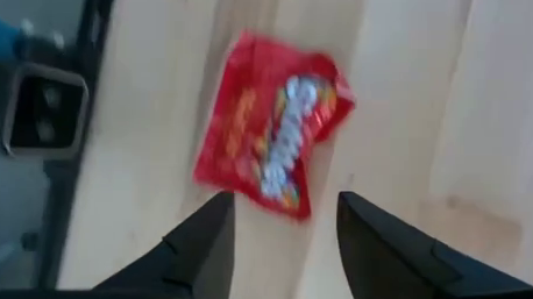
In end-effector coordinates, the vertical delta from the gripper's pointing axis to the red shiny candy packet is 1.3cm up.
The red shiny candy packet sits 18.1cm from the camera.
